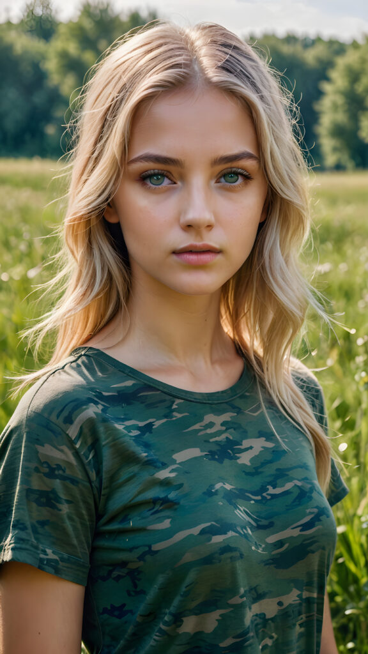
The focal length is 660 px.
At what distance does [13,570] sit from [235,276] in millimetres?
1017

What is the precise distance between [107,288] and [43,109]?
24.2 metres

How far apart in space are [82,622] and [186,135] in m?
1.05

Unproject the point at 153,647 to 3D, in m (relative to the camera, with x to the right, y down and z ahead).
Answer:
(-0.06, 0.64, 1.32)

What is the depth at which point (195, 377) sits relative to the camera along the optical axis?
1.60m

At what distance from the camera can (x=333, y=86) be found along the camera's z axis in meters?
33.5

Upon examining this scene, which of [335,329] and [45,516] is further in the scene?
[335,329]

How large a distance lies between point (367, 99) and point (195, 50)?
113 ft

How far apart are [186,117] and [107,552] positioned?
36.1 inches

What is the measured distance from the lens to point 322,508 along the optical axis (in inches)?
58.0

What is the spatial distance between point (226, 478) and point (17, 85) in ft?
72.5

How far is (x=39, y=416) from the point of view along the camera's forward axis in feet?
4.23

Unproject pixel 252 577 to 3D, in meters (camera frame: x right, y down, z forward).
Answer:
(0.14, 0.51, 1.34)

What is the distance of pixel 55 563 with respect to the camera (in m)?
1.24

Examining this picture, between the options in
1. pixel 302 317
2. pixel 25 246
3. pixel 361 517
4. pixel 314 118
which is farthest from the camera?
pixel 314 118

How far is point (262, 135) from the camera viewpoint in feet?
5.02

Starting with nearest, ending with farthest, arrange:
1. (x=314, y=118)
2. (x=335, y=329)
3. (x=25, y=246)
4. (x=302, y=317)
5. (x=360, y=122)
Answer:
(x=302, y=317) → (x=335, y=329) → (x=25, y=246) → (x=360, y=122) → (x=314, y=118)

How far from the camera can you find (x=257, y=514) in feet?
4.52

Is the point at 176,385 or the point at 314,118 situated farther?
the point at 314,118

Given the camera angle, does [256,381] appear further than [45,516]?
Yes

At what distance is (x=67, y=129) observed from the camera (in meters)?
2.12

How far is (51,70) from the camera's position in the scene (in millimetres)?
16016

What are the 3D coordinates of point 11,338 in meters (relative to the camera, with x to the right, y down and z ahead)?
(-0.86, 0.06, 3.28)
